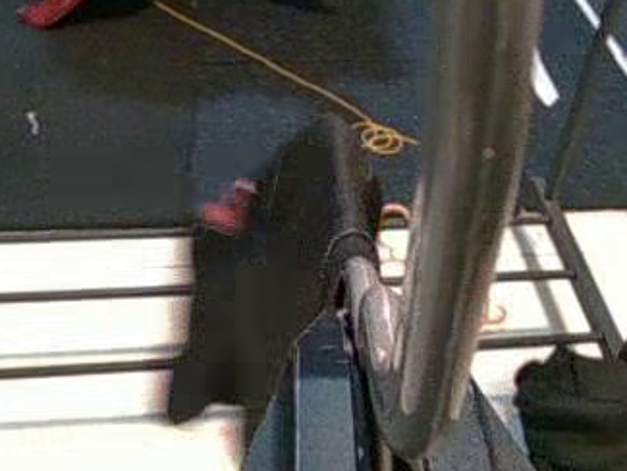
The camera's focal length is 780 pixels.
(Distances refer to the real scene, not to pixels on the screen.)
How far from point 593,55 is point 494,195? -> 0.971 m.
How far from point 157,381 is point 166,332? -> 0.083 m.
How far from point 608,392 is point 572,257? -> 0.203 m.
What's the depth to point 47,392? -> 0.972 m.
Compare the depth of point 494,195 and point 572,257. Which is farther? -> Point 572,257.
